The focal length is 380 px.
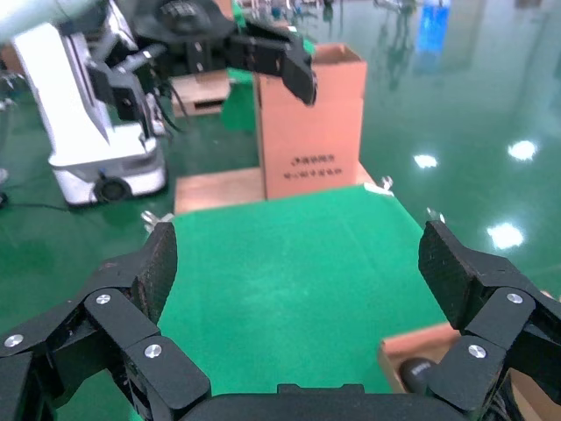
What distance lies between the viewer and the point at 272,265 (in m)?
0.75

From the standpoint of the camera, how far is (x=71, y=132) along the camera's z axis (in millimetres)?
1873

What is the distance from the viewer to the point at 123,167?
1.95 m

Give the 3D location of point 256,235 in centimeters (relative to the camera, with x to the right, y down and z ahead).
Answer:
(-5.2, 5.4, 82.7)

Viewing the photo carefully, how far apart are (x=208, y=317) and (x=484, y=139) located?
2.21 metres

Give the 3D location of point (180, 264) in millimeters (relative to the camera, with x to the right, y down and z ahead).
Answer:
(-202, 109, 765)

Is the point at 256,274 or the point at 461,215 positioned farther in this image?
the point at 461,215

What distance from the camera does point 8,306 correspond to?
60.25 inches

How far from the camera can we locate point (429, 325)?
614mm

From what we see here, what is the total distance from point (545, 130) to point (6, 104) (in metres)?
4.14

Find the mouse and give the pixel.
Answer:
(419, 373)

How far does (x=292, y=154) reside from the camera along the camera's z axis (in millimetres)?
1461

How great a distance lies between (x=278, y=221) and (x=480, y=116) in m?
2.25

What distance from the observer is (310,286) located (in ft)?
2.30

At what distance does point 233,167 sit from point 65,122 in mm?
888

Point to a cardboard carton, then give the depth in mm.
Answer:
(310, 122), 1396 mm

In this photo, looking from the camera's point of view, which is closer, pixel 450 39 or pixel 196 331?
pixel 196 331

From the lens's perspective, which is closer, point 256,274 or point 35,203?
point 256,274

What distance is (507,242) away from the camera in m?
1.61
